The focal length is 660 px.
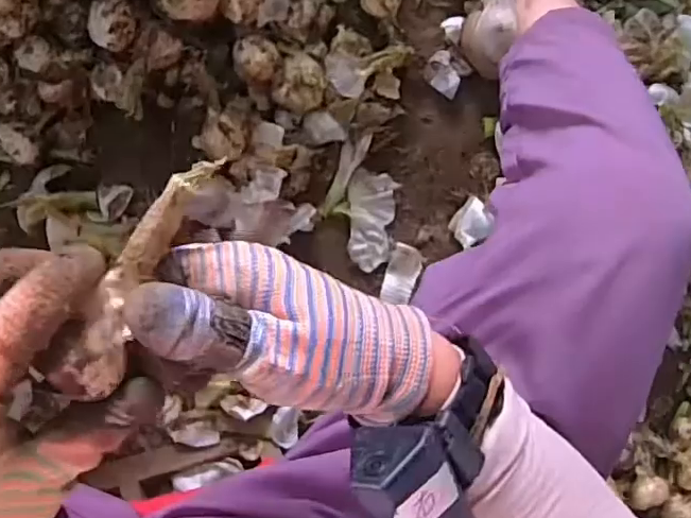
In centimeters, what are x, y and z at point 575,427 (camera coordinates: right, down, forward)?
(12.0, 8.4, 31.1)

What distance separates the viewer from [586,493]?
284 millimetres

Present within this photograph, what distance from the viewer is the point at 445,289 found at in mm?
387

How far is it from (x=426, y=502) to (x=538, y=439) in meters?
0.078

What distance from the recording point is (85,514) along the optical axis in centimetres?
38.4

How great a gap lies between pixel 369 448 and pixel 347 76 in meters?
0.421

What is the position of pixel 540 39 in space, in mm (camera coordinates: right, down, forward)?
(165, -172, 495)

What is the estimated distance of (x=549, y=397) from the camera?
1.021 feet

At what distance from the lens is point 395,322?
0.854ft

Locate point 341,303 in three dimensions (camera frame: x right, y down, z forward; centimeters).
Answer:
(-0.1, 1.7, 24.6)

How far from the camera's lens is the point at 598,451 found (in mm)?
311

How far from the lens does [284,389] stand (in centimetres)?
23.1

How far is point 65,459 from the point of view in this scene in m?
0.213

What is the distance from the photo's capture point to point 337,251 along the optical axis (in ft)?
2.083
